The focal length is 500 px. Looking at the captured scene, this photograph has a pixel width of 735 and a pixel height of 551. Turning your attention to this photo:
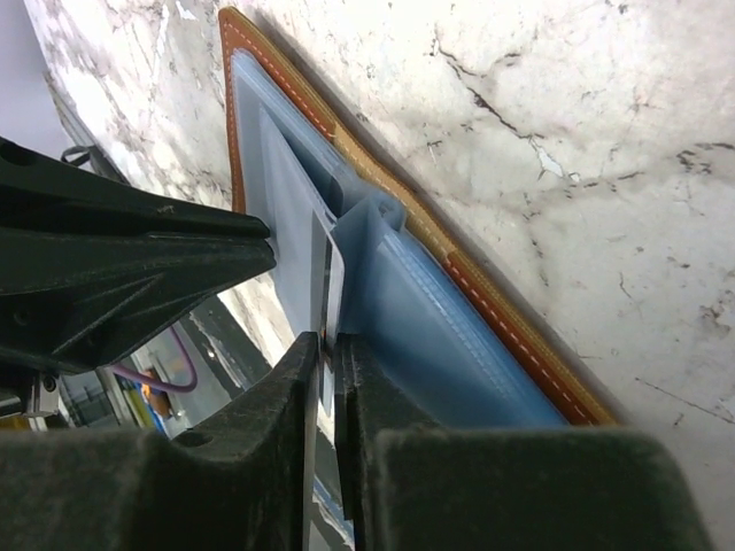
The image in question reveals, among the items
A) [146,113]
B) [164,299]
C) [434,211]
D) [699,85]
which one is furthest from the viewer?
[146,113]

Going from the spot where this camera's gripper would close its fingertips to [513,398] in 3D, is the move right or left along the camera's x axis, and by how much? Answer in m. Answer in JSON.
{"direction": "right", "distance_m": 0.040}

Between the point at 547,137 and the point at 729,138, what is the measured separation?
0.027 metres

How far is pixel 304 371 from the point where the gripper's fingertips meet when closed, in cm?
4.1

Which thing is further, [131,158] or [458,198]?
[131,158]

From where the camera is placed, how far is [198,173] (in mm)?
254

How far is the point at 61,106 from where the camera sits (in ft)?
1.986

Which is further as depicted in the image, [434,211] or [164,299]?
[164,299]

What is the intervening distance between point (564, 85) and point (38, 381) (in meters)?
0.182

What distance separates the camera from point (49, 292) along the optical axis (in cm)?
15.4

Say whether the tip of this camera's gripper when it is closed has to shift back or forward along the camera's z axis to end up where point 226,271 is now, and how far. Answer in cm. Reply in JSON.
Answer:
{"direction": "forward", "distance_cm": 2.1}

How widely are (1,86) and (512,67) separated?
0.708 meters

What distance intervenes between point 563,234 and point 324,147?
6.6cm

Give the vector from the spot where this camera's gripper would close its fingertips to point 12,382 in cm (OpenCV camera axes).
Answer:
(-10.8, 1.7, 1.3)

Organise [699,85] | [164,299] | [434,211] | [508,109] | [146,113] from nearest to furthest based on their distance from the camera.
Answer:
[699,85]
[508,109]
[434,211]
[164,299]
[146,113]

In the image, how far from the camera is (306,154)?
0.134m

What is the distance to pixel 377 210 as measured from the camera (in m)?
0.119

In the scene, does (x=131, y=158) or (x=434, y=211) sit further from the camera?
(x=131, y=158)

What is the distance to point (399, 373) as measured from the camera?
126 millimetres

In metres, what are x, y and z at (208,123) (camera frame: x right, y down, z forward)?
(-0.069, -0.066, 0.213)

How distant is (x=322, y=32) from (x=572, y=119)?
0.237ft

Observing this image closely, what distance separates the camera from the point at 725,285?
7.2 centimetres

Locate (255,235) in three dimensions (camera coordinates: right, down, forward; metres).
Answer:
(-0.039, -0.014, 0.173)

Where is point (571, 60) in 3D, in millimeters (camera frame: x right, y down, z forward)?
(31, -33, 77)

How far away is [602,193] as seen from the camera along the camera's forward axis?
82mm

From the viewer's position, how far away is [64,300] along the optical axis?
15.8 centimetres
